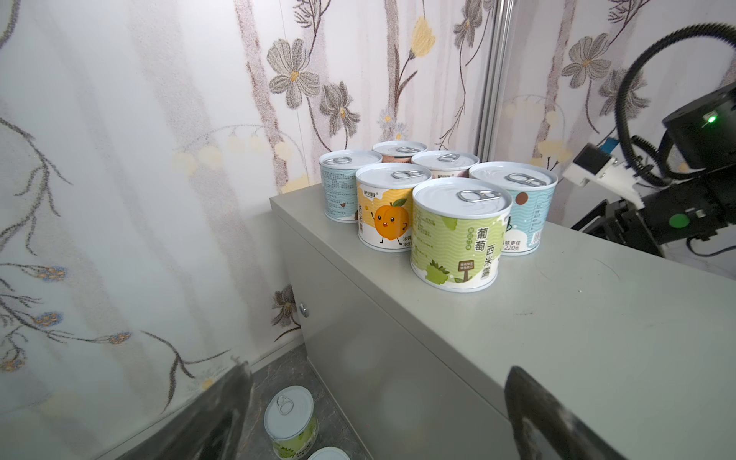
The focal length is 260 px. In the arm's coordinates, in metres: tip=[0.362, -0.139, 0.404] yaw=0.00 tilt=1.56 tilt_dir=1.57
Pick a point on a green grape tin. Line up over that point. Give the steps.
Green grape tin: pixel (457, 235)
Spot straight below the gripper: (379, 447)
Gap right in the picture ≈ 0.058 m
Gap up in the picture ≈ 0.095 m
Picture right, in the arm's axes = (cos(yaw), sin(yaw)) = (cos(0.00), sin(0.00)) = (1.000, 0.000)
Picture up, in the arm's axes = (-sin(yaw), cos(yaw)) = (0.000, 1.000)
Move = gap right × picture right + gap up × picture up = 0.058 × (1.000, 0.000) + 0.095 × (0.000, 1.000) = (0.058, 0.095) m
Target = tip + move = (0.362, -0.139) + (0.058, 0.095) = (0.420, -0.044) m
Length of the move = √(0.058² + 0.095²) = 0.111 m
Lined up already (within 0.02 m)? 0.111 ≥ 0.02, so no
